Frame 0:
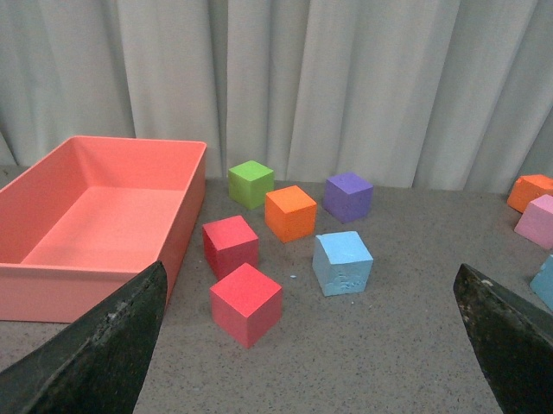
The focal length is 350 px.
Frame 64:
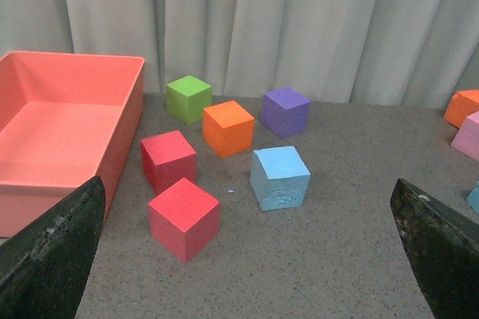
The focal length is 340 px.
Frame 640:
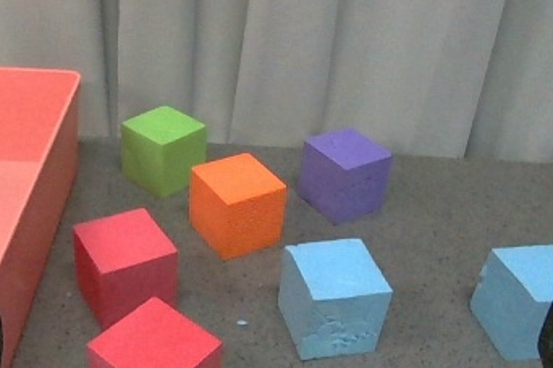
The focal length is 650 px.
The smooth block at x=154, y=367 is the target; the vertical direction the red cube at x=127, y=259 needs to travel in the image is down.
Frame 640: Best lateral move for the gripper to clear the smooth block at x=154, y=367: right.
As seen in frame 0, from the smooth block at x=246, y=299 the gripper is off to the right.
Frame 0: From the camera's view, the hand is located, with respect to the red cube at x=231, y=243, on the right.
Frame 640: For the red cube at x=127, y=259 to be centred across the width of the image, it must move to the right.
